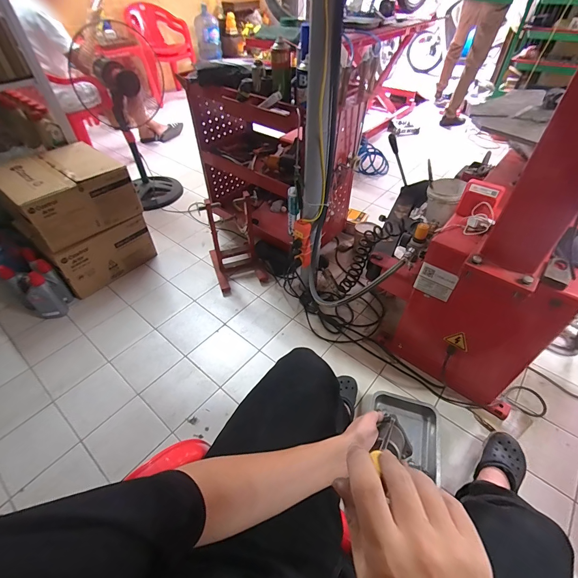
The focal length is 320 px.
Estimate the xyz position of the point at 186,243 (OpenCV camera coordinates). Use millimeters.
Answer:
(-568, -250, 1743)

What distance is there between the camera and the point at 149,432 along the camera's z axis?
1.072 metres

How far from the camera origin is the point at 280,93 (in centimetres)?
107.3

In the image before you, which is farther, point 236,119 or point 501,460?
point 236,119

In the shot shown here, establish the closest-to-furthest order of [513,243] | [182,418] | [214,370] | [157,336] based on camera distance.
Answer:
[513,243] < [182,418] < [214,370] < [157,336]

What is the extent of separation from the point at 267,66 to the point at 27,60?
3.413 ft

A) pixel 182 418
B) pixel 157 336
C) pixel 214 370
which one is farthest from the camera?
pixel 157 336

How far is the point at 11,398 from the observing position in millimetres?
1139

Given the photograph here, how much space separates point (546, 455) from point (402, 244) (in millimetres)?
795

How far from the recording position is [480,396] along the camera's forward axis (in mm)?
1040

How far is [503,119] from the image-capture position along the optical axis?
1.003 metres

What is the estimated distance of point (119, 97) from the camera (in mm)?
1667

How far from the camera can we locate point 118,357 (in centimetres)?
122.8

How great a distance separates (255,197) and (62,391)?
1030 mm

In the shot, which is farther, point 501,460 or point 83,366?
point 83,366

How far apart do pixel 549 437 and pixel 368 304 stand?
74.1cm

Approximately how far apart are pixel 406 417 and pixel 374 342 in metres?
0.311

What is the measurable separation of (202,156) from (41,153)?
72.5 centimetres

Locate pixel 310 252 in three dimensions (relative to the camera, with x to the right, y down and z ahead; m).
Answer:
(0.083, -0.142, 1.244)

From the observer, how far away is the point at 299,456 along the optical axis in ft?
1.377

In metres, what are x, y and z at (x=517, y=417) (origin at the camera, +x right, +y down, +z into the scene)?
(0.755, 0.424, 1.044)

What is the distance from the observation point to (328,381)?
593 millimetres

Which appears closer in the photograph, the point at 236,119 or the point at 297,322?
the point at 297,322
